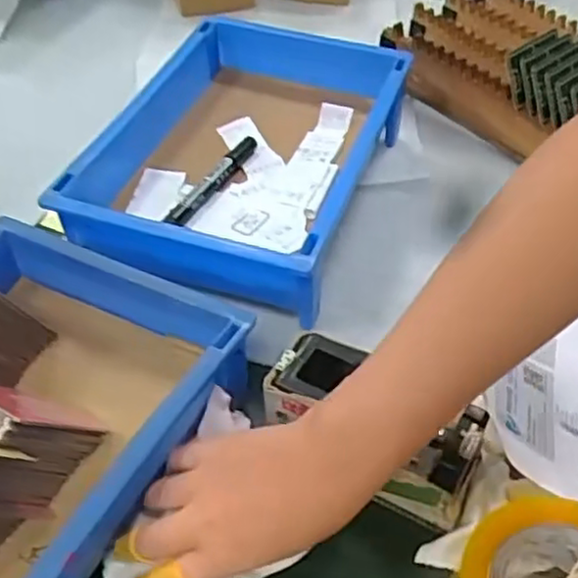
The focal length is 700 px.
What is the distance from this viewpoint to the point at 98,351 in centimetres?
49.6

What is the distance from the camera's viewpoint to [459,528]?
16.60 inches

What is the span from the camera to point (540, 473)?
42.8cm

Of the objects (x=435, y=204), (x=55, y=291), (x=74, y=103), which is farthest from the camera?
(x=74, y=103)

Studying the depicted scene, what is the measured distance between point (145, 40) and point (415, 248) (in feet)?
1.39

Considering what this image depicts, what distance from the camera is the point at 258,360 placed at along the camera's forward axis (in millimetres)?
524

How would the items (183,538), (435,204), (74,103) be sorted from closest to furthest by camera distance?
(183,538)
(435,204)
(74,103)

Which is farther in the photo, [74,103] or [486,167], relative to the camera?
[74,103]

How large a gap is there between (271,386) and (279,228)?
178mm

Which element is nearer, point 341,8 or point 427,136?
point 427,136

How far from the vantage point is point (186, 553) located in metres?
0.37

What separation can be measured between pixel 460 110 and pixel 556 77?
4.28 inches

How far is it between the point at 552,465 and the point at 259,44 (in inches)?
18.90

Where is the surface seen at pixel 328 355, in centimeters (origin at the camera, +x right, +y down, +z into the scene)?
(2.5, 4.2, 44.0)

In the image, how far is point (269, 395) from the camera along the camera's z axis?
429 millimetres

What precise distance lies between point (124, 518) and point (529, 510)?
0.792ft

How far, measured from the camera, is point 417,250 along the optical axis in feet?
1.96

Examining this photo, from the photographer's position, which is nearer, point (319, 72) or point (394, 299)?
point (394, 299)

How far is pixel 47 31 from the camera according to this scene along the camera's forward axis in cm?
83.6

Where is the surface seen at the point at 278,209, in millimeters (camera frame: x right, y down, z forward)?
(-8, -66, 586)

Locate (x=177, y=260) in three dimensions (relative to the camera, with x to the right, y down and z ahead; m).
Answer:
(-0.082, -0.021, 0.522)

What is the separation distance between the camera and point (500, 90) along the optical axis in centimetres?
66.1

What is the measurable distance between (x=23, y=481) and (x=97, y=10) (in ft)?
2.13
